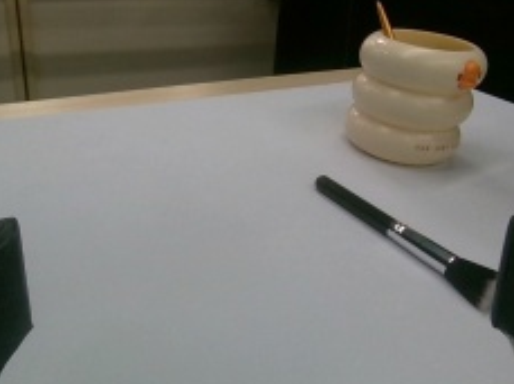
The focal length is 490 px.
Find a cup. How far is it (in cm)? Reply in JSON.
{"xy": [416, 95], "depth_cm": 38.9}
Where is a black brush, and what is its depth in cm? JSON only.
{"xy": [398, 236], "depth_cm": 31.1}
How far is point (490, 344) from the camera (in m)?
0.245
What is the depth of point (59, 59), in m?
1.504
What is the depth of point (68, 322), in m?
0.233
